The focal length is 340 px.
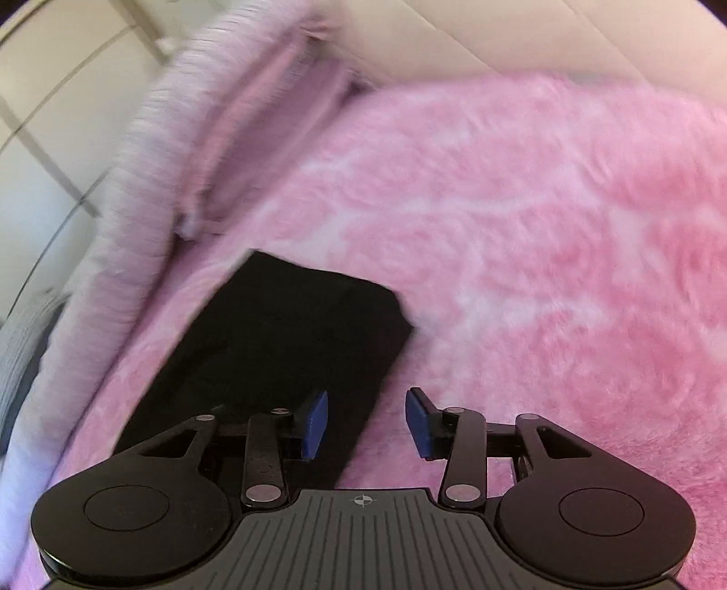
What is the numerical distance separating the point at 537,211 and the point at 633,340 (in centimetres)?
12.8

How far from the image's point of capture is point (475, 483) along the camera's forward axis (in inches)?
2.39

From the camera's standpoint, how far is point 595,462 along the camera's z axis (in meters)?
0.06

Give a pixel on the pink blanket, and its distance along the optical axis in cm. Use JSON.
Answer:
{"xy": [522, 226], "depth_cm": 23.3}

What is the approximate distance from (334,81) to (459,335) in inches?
21.15

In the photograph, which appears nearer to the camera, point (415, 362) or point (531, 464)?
point (531, 464)

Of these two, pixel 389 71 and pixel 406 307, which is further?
pixel 389 71

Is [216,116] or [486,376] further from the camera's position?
[216,116]

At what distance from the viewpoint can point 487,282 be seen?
0.22 m

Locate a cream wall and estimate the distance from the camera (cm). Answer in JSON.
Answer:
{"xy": [454, 32], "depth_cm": 34.5}

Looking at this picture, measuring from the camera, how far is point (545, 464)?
0.202ft

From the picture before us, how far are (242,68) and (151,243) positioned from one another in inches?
11.88

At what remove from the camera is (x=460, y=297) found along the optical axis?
23.0cm

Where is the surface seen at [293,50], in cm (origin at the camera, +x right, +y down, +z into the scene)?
(-12.1, -43.5, 42.2)

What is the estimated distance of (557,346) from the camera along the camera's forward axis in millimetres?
175

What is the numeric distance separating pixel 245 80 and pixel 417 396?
51.3 cm

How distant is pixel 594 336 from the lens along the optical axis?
0.544ft

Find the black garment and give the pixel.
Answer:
(291,336)

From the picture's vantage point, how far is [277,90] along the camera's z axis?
1.503 ft

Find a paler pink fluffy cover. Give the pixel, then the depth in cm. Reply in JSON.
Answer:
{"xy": [150, 191], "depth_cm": 39.6}

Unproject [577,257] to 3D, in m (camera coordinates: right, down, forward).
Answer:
(0.144, -0.039, 0.198)

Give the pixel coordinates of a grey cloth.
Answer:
(17,363)
